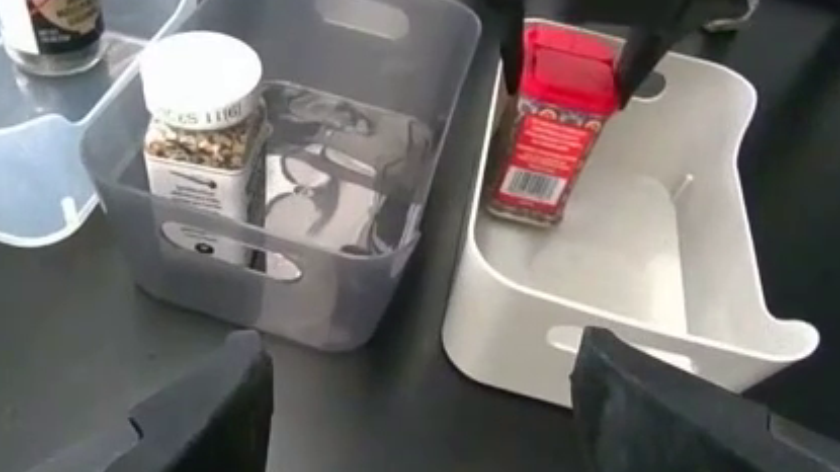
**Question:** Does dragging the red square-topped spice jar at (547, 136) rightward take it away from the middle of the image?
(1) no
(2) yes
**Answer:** 2

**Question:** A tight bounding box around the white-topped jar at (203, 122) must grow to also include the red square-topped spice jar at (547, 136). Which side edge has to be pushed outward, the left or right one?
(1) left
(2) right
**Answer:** 2

